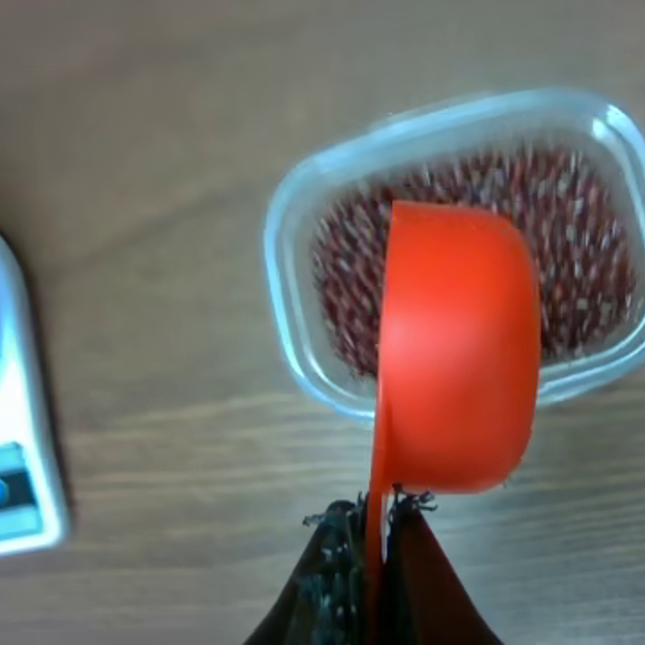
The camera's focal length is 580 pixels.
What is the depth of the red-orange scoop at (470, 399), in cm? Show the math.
True size ≈ 2.6 cm
Edges: (379, 394), (534, 404)
Size in pixels = sqrt((534 - 379)^2 + (404 - 394)^2) = 155 px
Depth = focal length * true size / size in pixels = 580 * 2.6 / 155 = 9.7 cm
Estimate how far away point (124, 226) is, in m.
0.34
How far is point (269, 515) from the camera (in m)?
0.32
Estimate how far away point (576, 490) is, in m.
0.28
